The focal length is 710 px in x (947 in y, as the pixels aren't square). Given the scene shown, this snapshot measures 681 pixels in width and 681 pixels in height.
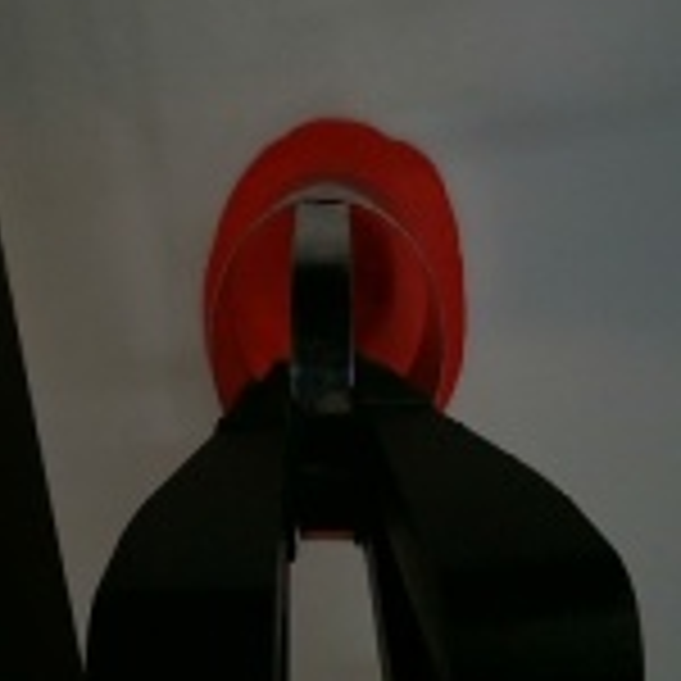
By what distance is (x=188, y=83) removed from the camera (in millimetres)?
226

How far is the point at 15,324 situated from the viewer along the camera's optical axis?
0.799 feet

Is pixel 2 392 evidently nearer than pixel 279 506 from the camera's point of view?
No

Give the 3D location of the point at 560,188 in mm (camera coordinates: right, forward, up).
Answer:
(72, 239, 38)

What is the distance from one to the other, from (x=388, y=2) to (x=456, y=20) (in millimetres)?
22

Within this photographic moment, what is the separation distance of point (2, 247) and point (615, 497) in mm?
227

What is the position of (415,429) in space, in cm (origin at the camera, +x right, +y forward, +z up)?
(1.1, 10.8, -1.0)

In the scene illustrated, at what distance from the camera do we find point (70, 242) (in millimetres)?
237

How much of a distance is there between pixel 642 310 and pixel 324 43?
0.13 meters

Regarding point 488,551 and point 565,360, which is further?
point 565,360

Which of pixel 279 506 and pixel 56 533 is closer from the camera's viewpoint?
pixel 279 506

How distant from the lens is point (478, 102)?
232 mm

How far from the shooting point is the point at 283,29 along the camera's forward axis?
0.22m

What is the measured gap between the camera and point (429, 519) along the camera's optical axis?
8.6cm

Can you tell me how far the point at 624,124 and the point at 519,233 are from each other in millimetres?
41

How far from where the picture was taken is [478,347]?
0.821 feet

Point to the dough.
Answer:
(406, 229)

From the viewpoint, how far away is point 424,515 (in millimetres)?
86
